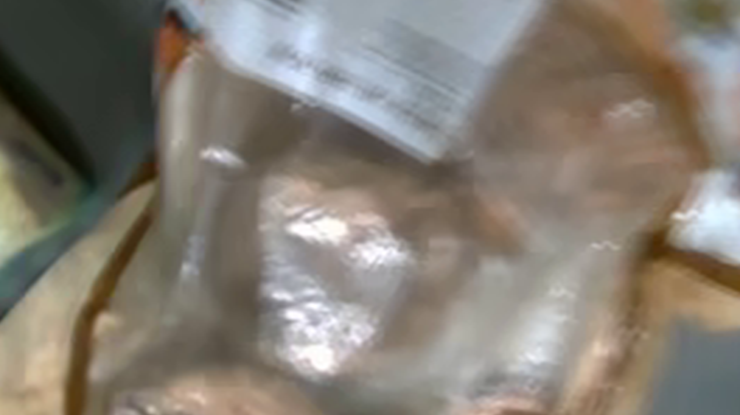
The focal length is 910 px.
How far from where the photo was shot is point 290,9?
0.137 meters

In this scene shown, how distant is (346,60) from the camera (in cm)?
13.8

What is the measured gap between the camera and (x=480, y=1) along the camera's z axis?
0.441 feet

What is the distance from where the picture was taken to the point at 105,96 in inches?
7.21

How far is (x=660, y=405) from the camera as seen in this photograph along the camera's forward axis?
0.610ft

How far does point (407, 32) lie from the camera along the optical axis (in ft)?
0.447

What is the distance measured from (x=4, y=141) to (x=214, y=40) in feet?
0.180

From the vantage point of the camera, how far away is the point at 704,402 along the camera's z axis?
0.184 metres

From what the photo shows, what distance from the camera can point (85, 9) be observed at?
0.586 feet

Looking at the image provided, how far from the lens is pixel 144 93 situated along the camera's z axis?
18.2 cm

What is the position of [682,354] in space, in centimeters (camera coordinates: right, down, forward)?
(6.3, 3.0, 18.2)

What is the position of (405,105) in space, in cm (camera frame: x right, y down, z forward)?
(0.5, -1.6, 14.0)

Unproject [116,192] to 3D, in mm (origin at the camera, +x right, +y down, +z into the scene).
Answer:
(-52, -3, 187)
